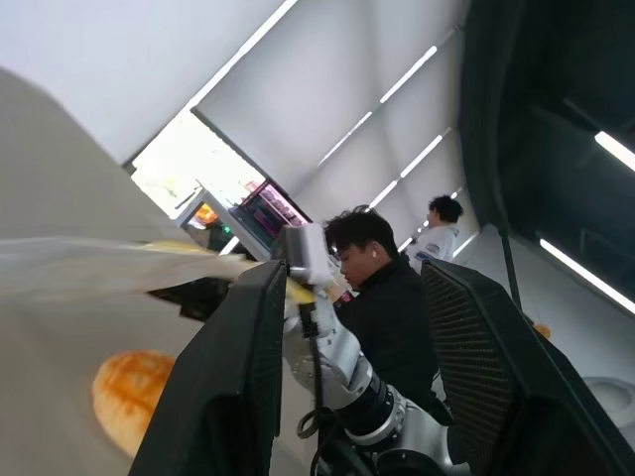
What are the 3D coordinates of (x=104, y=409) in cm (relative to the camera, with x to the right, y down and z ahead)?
(-14.0, 11.1, 25.5)

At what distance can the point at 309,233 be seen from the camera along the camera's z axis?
0.308 meters

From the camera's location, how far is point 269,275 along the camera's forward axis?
0.291 ft

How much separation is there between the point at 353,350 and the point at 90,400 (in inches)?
8.06

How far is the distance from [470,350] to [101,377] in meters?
0.267

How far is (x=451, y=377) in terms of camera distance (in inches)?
3.29

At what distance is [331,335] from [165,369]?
131 mm

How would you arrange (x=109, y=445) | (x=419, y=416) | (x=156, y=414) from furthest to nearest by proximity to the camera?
(x=419, y=416)
(x=109, y=445)
(x=156, y=414)

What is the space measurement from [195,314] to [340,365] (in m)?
0.127

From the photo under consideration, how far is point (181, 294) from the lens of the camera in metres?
0.302

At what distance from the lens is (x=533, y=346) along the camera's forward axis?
0.063 meters

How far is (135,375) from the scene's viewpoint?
27.1 centimetres

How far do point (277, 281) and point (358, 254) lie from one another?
3.139 feet

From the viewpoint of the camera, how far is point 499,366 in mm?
63

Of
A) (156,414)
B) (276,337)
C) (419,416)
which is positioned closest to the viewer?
(156,414)

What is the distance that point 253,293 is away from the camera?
3.08 inches

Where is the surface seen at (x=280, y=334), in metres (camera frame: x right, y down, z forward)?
(-0.008, 0.021, 0.088)

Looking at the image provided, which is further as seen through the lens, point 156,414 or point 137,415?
point 137,415

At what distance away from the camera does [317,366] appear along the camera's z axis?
307 mm

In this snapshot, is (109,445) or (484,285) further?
(109,445)

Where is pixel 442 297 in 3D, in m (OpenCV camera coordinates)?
(0.029, 0.013, 0.091)

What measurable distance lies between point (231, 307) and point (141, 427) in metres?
0.238

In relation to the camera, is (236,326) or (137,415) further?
(137,415)
